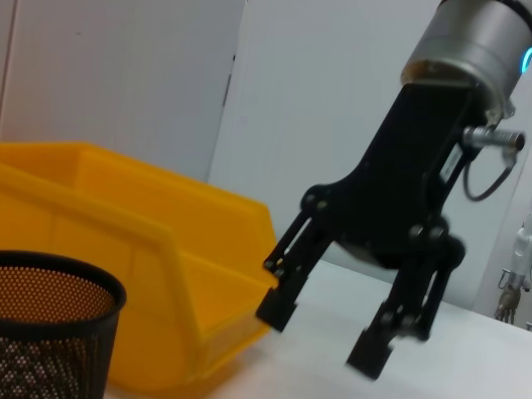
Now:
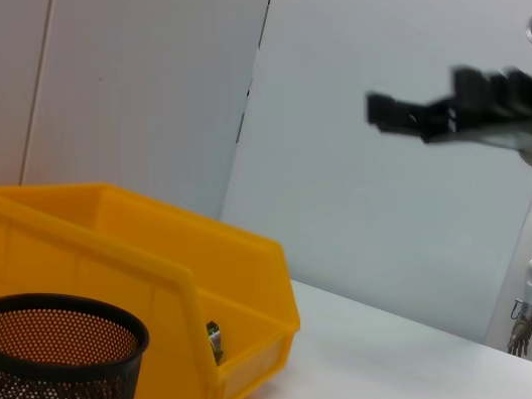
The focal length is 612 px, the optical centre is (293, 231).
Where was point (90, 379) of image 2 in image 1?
[62, 337]
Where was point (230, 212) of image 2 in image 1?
[217, 176]
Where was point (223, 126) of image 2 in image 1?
[209, 87]
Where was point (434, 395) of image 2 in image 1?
[422, 360]
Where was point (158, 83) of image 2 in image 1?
[140, 38]
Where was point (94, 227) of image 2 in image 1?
[74, 187]
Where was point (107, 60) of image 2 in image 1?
[85, 13]
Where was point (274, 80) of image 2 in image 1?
[262, 39]
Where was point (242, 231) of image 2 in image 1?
[227, 192]
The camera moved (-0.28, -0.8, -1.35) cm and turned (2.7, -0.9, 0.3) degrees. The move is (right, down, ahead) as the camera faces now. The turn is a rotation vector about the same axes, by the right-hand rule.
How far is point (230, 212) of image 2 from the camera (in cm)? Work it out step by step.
In image 1: (217, 176)
Lens distortion: small
With the camera's turn undone = (217, 176) rotated by (-2.7, 0.9, -0.3) degrees = (227, 205)
Parallax in y = 205 - 212 = -7 px, too small to triangulate
Estimated depth ~ 87.8 cm
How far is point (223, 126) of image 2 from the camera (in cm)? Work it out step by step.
In image 1: (209, 87)
Lens distortion: small
With the camera's turn undone = (209, 87) rotated by (-2.7, 0.9, -0.3) degrees = (219, 118)
Parallax in y = 118 - 126 = -8 px, too small to triangulate
Estimated depth ~ 81.2 cm
